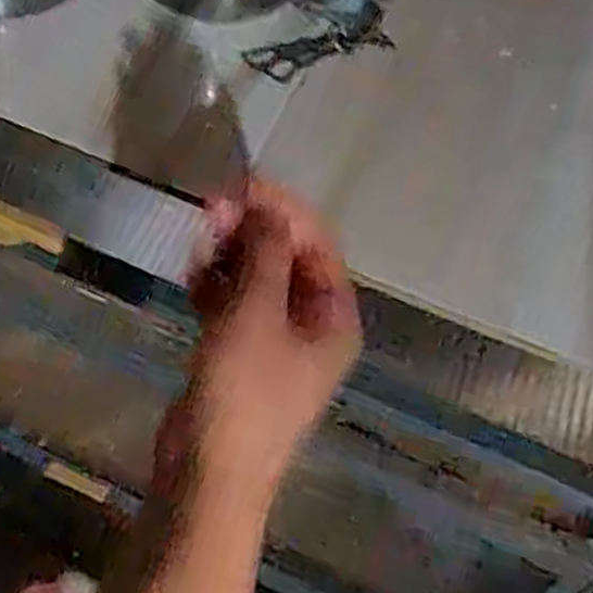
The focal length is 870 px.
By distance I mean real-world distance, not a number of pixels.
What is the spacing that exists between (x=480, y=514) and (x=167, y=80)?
1.531 feet

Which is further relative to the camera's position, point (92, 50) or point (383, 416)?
point (383, 416)

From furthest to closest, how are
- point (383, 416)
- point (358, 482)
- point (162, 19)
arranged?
1. point (358, 482)
2. point (383, 416)
3. point (162, 19)

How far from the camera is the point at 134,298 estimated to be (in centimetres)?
50.5

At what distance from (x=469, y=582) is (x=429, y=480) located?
0.138 meters

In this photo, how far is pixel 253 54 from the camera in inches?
23.03

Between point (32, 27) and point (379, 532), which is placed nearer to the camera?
point (32, 27)

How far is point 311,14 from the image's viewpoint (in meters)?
0.613

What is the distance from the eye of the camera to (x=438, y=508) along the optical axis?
0.851 meters

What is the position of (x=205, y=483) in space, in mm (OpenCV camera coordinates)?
(-35, 69, 340)

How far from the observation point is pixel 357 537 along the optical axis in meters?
0.947

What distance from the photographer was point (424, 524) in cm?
87.4

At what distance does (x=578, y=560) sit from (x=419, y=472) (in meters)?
0.137

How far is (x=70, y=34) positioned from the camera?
62.0cm

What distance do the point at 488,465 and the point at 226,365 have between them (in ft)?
1.551

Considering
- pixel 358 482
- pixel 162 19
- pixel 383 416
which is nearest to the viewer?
pixel 162 19

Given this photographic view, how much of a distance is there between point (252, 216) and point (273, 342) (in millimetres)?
55

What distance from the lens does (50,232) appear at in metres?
0.506

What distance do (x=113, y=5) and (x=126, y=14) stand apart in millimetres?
13

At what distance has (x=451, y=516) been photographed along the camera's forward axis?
0.851 metres

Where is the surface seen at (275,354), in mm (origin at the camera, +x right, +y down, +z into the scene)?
(-9, 22, 357)

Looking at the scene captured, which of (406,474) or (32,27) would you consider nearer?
(32,27)

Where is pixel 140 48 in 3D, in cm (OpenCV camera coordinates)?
(-11.5, -18.5, 62.7)
